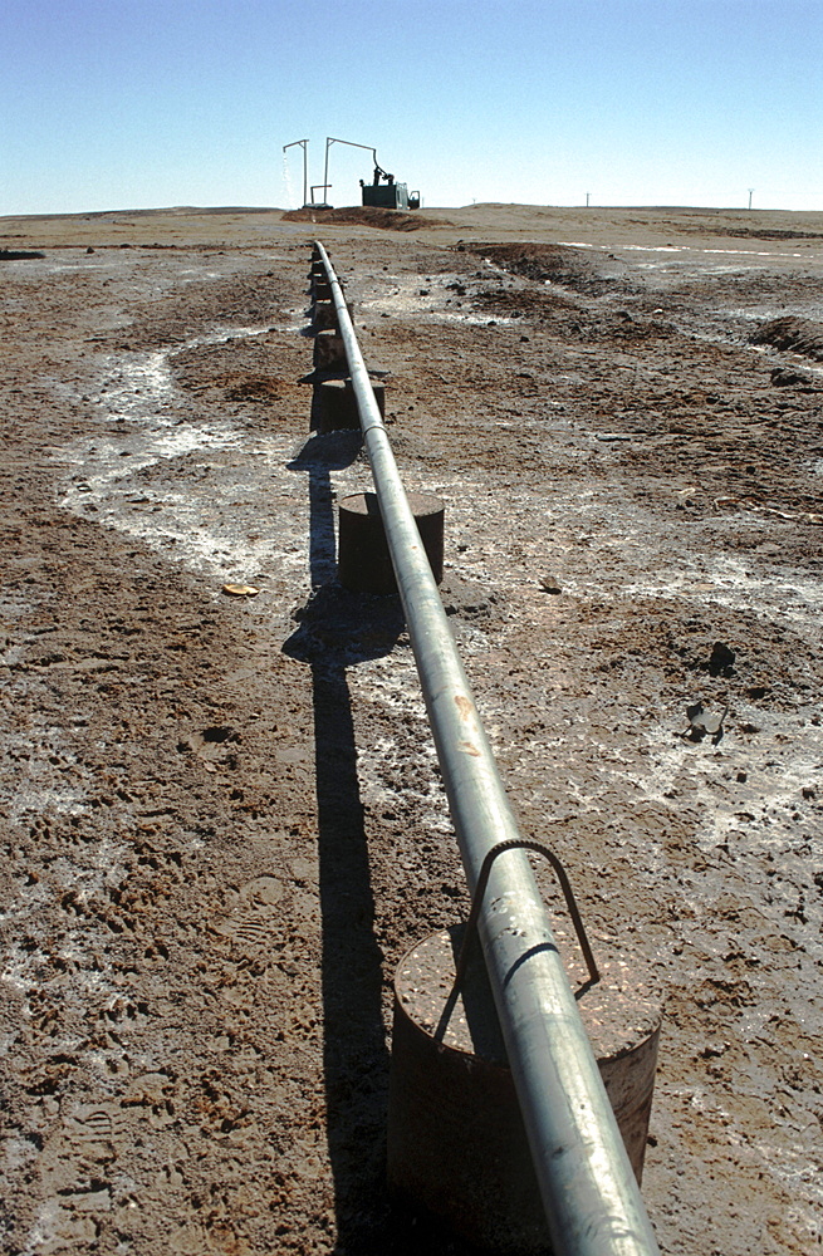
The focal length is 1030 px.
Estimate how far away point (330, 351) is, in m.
7.434
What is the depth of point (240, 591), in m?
4.328
